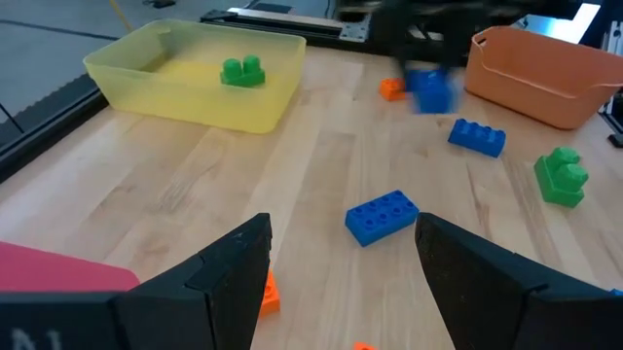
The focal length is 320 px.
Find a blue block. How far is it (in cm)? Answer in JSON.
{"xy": [384, 215], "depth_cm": 29.3}
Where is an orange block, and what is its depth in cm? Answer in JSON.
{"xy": [271, 302], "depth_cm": 23.2}
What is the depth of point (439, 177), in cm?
36.5
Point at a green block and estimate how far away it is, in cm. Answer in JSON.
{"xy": [245, 74], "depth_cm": 48.1}
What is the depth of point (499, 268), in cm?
6.6
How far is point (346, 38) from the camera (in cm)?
61.7
